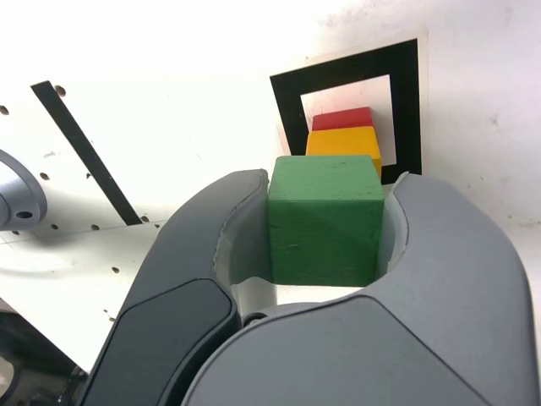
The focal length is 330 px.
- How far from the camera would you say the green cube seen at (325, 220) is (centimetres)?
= 11
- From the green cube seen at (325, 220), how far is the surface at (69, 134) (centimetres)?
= 27
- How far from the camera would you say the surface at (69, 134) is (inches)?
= 11
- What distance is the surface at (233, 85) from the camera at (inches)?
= 9
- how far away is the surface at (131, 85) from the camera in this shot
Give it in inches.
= 10
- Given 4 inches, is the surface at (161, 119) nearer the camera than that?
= no
